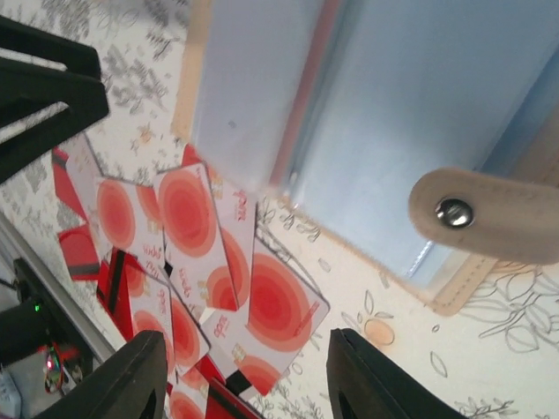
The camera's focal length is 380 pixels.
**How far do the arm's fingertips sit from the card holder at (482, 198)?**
2.8 in

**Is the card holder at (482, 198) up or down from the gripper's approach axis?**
up

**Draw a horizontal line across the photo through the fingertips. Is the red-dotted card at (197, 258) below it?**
no

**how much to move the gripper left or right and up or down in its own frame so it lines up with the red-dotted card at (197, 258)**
left 1.3 in / down 2.0 in

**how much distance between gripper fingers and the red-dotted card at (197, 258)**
5.4 in

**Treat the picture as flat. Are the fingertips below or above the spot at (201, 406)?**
above

